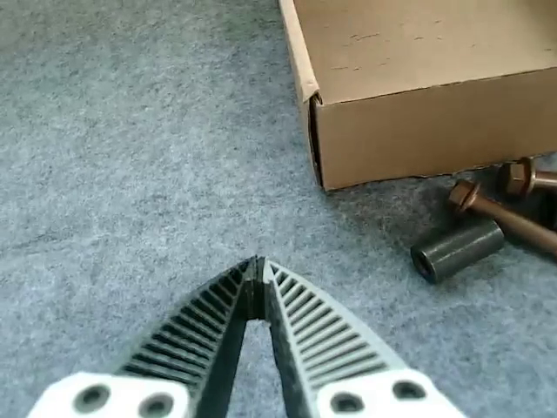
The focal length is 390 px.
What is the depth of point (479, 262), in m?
0.169
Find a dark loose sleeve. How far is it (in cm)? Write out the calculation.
Pixel: (458, 249)
Opposite edges: (416, 267), (496, 224)
Size in pixels = sqrt((496 - 416)^2 + (267 - 224)^2) = 91 px
Actual size: about 3.6 cm
Depth = focal length * actual size / size in pixels = 390 * 3.6 / 91 = 15.4 cm
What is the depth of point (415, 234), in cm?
18.0
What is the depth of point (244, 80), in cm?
24.8
